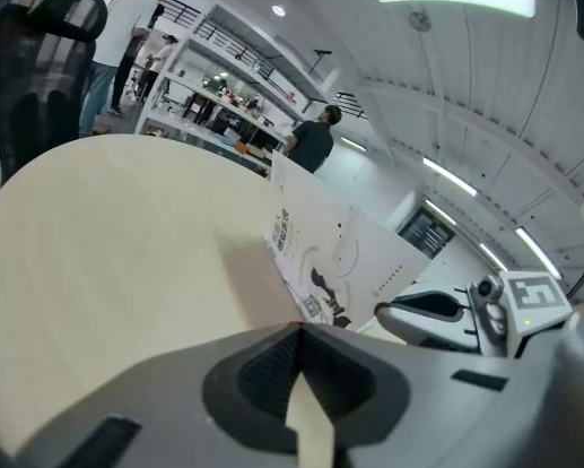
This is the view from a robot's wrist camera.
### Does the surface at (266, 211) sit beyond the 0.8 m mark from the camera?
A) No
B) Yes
A) No

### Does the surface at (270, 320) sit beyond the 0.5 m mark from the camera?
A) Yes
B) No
B) No

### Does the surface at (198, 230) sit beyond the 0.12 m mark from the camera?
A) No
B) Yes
B) Yes

